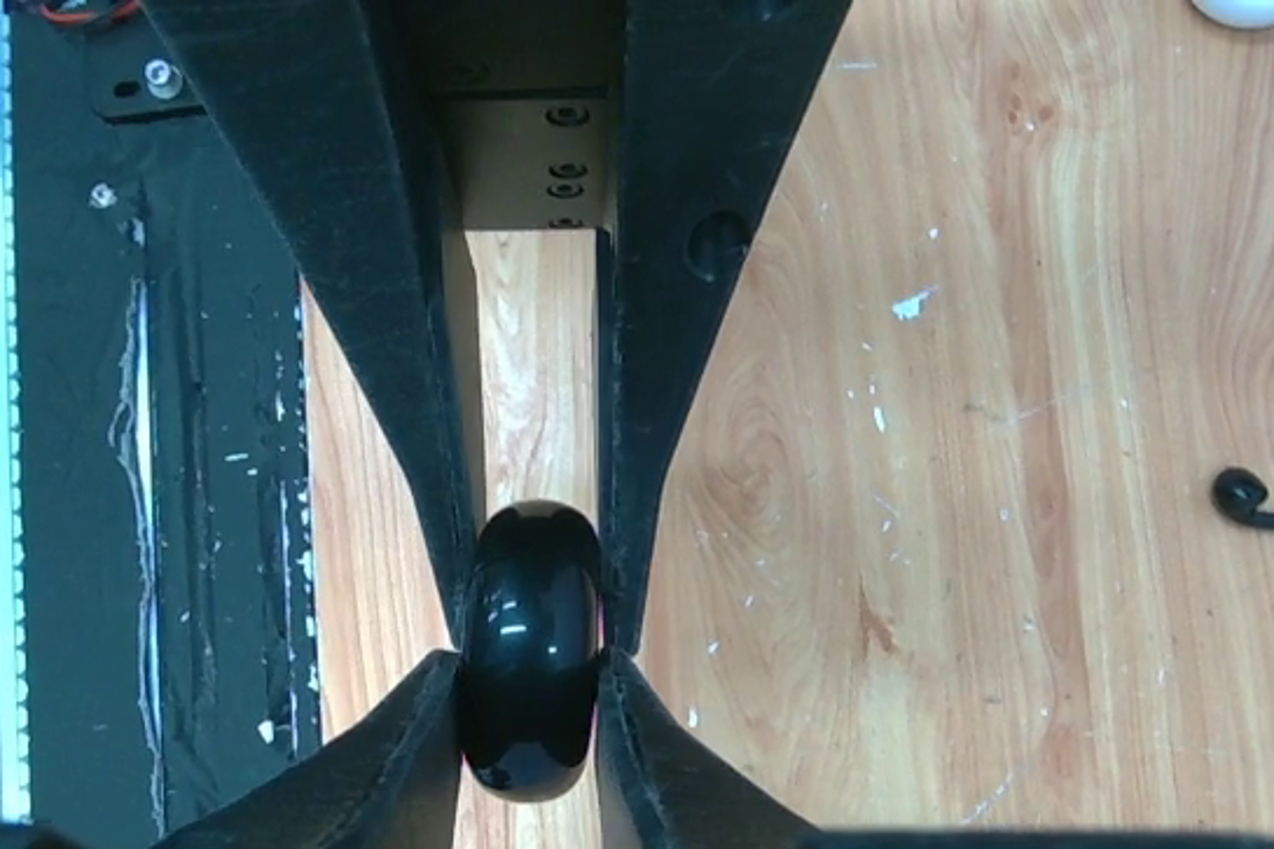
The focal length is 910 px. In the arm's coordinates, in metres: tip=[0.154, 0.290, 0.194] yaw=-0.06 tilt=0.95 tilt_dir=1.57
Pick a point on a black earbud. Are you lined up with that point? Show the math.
Black earbud: at (1237, 492)
Spot straight below the gripper: (528, 675)
Gap right in the image ≈ 0.216 m
Gap up in the image ≈ 0.053 m
Image right, in the arm's axes = (cos(yaw), sin(yaw)) = (cos(-0.06), sin(-0.06)) = (0.998, -0.060)
Image up, in the arm's axes = (-sin(yaw), cos(yaw)) = (0.060, 0.998)
Move = gap right * image right + gap up * image up = 0.216 * (0.998, -0.060) + 0.053 * (0.060, 0.998) = (0.219, 0.040) m
New position = tip + move = (0.154, 0.290) + (0.219, 0.040) = (0.373, 0.330) m
Length of the move = sqrt(0.219^2 + 0.040^2) = 0.223 m
Lined up (within 0.02 m)? 0.223 >= 0.02, so no
